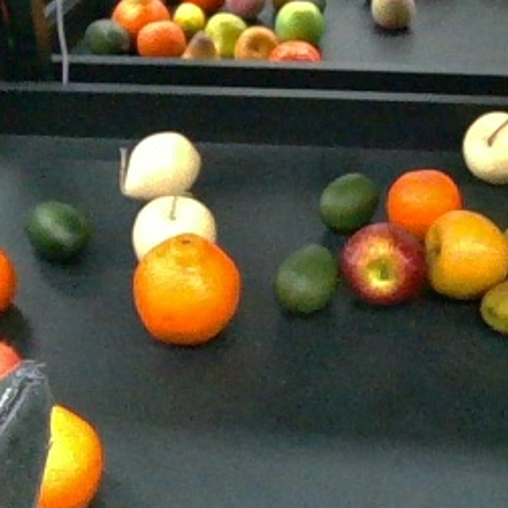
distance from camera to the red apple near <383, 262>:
77 cm.
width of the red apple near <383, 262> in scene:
8 cm.
